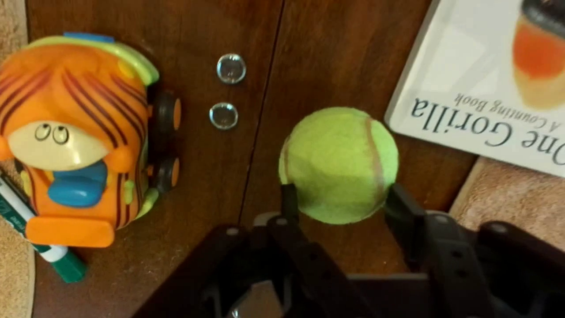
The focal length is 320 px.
> how far between the surface at (377, 66) and the orange toy car @ (75, 145)
A. 18.8 cm B. 12.5 cm C. 8.3 cm D. 28.4 cm
A
> Ranking the surface at (220, 241) and the orange toy car @ (75, 145) by distance from the camera, which comes out farther?
A. the orange toy car @ (75, 145) B. the surface at (220, 241)
A
> At what distance from the camera does the surface at (377, 66) appear?
A. 42.6 cm B. 22.2 cm
B
> How far are the surface at (271, 153) and the green ball @ (337, 163) from each other?
A. 16.4 cm B. 10.2 cm
B
